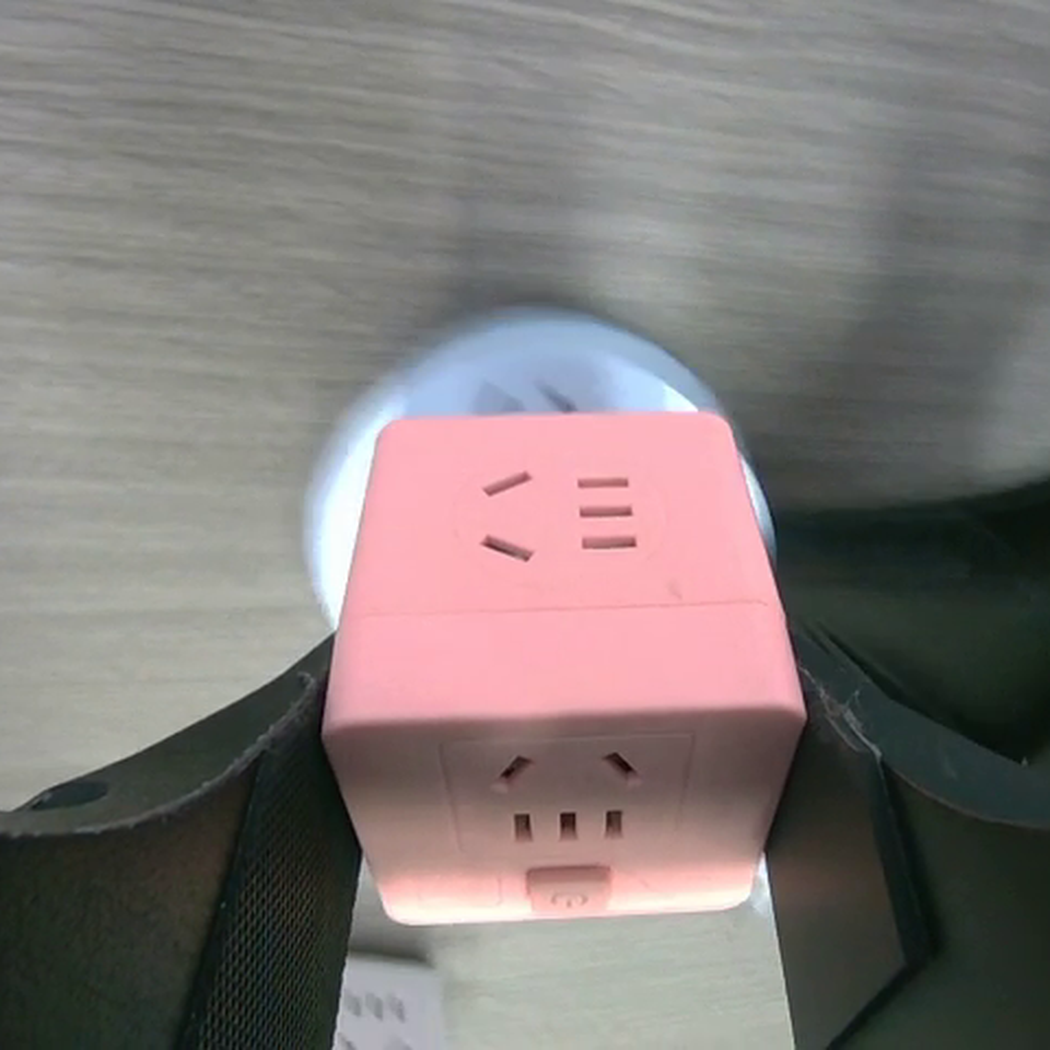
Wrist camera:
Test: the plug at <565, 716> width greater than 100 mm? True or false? false
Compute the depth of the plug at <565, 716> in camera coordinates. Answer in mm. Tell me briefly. The plug at <565, 716> appears at a camera distance of 98 mm.
